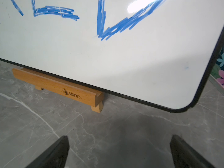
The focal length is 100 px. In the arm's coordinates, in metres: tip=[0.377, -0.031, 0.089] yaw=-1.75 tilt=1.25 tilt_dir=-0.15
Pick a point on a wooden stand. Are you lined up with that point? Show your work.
Wooden stand: pixel (58, 86)
Spot straight below the gripper: (122, 160)
Offset right in the picture ≈ -0.102 m
Offset up in the picture ≈ 0.087 m
Picture right, in the arm's axes = (cos(yaw), sin(yaw)) = (cos(-1.75), sin(-1.75)) = (-0.178, -0.984)
Picture up, in the arm's axes = (-sin(yaw), cos(yaw)) = (0.984, -0.178)
Move = offset right × picture right + offset up × picture up = -0.102 × (-0.178, -0.984) + 0.087 × (0.984, -0.178) = (0.104, 0.085) m
Target = tip + move = (0.377, -0.031) + (0.104, 0.085) = (0.481, 0.054) m
Distance to move = √(0.104² + 0.085²) = 0.134 m
Lined up (within 0.02 m)? 0.134 ≥ 0.02, so no
